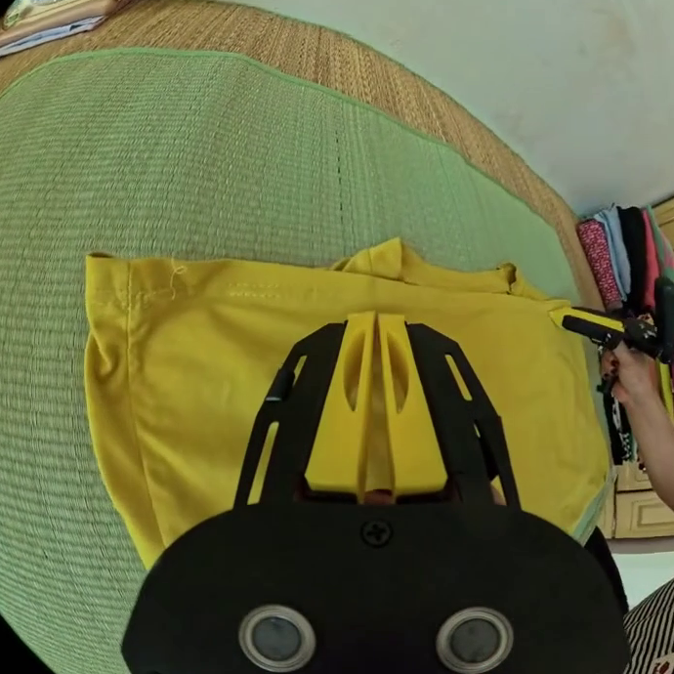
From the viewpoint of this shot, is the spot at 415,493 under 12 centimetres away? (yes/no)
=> yes
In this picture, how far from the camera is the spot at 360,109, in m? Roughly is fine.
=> 0.29 metres
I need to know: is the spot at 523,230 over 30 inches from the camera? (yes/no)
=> no
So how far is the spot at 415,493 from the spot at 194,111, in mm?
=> 316 millimetres
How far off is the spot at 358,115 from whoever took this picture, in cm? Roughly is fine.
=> 28 centimetres
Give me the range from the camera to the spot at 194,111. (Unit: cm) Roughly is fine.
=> 19 centimetres
